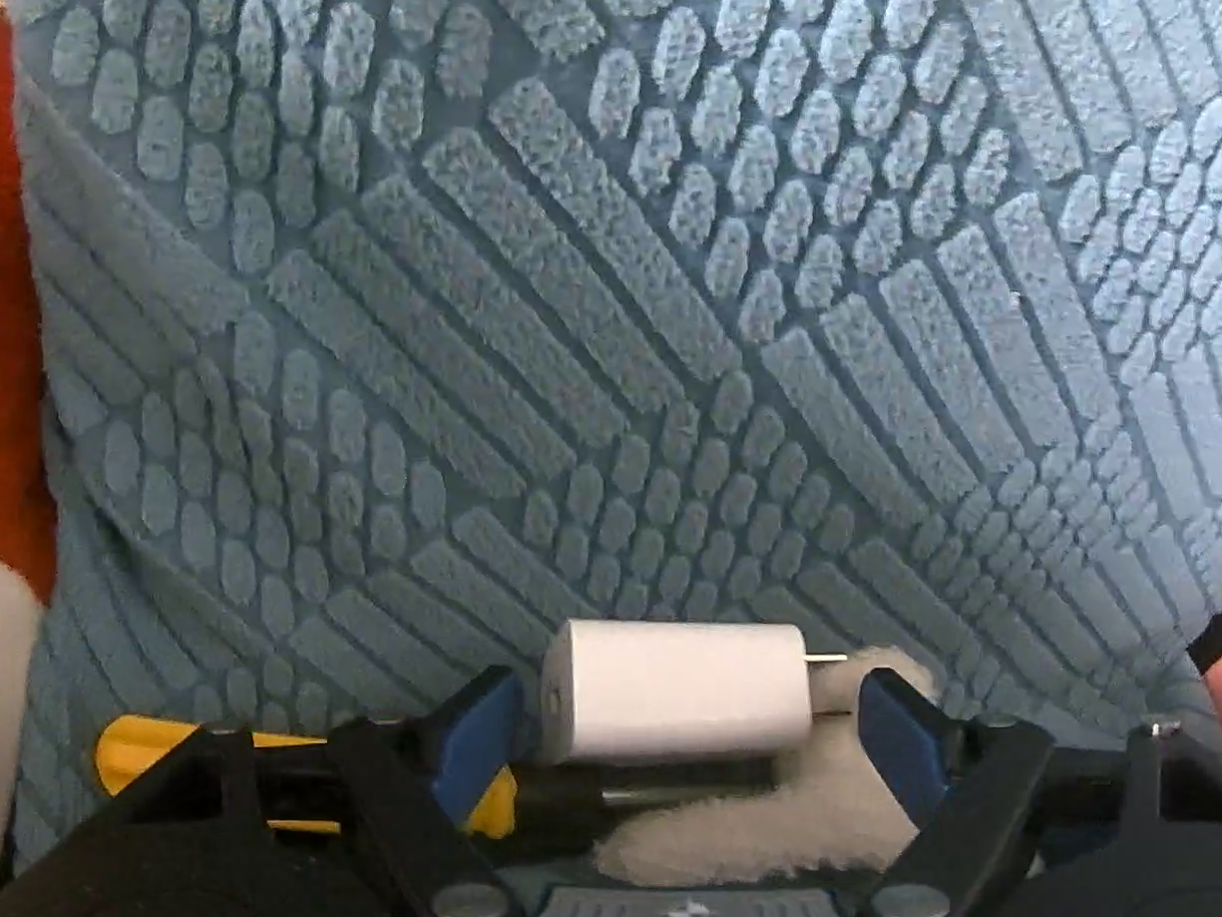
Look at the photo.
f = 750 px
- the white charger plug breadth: 2.7 centimetres.
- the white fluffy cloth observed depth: 14.7 centimetres.
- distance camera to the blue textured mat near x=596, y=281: 11.2 centimetres.
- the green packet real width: Not in the image.
